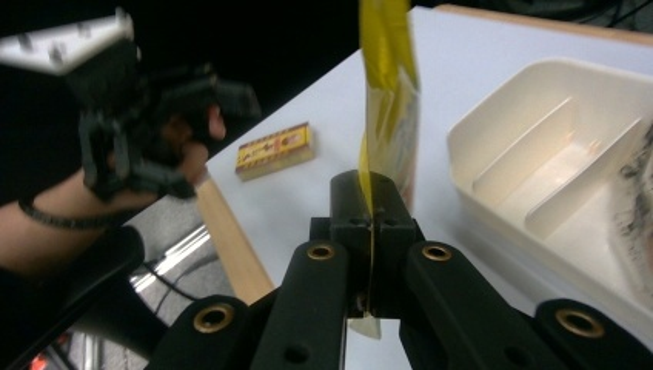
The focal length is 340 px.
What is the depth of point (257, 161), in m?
0.491
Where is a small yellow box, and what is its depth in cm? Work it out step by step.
Pixel: (274, 148)
Endpoints: (236, 165), (311, 140)
Size in the image = sqrt((311 - 236)^2 + (165 - 140)^2) = 79 px
Physical size: about 12.2 cm
Depth = focal length * physical size / size in the image = 340 * 12.2 / 79 = 52.5 cm
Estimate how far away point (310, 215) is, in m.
0.418
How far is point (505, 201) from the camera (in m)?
0.328
